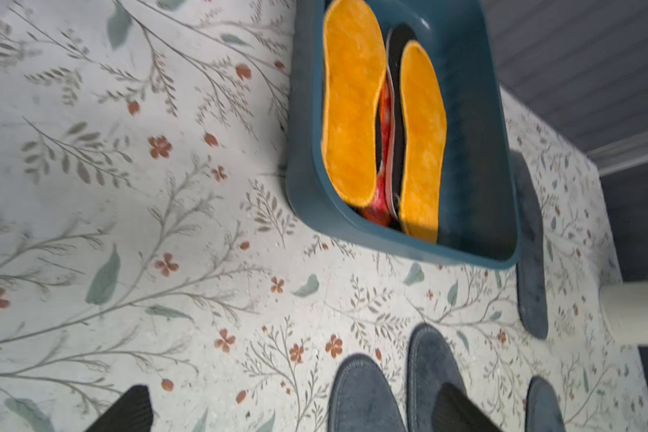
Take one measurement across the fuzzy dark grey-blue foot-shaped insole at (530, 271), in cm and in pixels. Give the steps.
Real span ~ 24.8 cm
Edge pixels: (525, 161), (534, 336)
Span in the image = sqrt((534 - 525)**2 + (336 - 161)**2) = 175 px
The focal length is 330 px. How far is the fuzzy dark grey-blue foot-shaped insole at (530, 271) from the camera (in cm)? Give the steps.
Depth = focal length * real span / span in the image = 330 * 24.8 / 175 = 46.8 cm
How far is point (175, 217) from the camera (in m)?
0.226
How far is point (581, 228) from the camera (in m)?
0.568
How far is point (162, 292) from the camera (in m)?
0.211
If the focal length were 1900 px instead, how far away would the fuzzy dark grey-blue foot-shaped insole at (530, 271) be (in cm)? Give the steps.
Depth = focal length * real span / span in the image = 1900 * 24.8 / 175 = 269.3 cm
